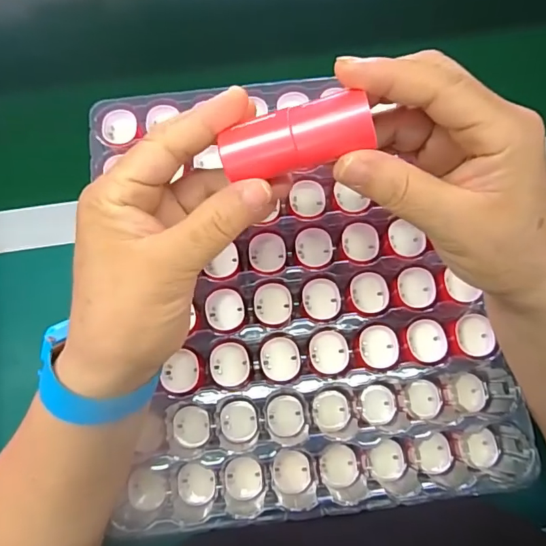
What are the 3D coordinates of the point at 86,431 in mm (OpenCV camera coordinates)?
(-102, 86, 260)

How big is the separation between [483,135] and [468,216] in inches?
1.40

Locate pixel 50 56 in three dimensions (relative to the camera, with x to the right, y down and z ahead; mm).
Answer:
(-552, -537, 1178)

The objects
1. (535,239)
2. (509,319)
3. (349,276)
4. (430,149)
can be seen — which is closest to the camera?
(535,239)

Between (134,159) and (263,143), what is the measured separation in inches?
2.40

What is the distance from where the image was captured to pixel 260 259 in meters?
0.372

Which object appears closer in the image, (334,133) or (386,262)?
(334,133)

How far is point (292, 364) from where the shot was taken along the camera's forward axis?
353 millimetres

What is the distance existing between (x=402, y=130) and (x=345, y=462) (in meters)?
0.253

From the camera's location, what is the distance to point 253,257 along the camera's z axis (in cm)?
37.2

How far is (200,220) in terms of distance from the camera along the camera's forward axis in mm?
217

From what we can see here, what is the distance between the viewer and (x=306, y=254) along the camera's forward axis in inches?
14.69

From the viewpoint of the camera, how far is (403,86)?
0.204 metres

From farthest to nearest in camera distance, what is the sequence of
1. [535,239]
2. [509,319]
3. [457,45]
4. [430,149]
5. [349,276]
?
[457,45]
[349,276]
[509,319]
[430,149]
[535,239]

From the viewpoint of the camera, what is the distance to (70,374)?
0.766ft

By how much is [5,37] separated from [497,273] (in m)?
1.292

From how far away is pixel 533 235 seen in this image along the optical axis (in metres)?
0.220

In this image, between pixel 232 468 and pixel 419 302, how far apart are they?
0.194 meters

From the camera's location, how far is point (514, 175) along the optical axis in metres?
0.210

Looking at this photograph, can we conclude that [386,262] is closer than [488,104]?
No

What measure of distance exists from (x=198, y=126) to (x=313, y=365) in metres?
0.192

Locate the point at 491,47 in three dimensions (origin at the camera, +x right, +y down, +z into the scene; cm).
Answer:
(44.8, -46.2, 97.1)

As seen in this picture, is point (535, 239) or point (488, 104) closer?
point (488, 104)
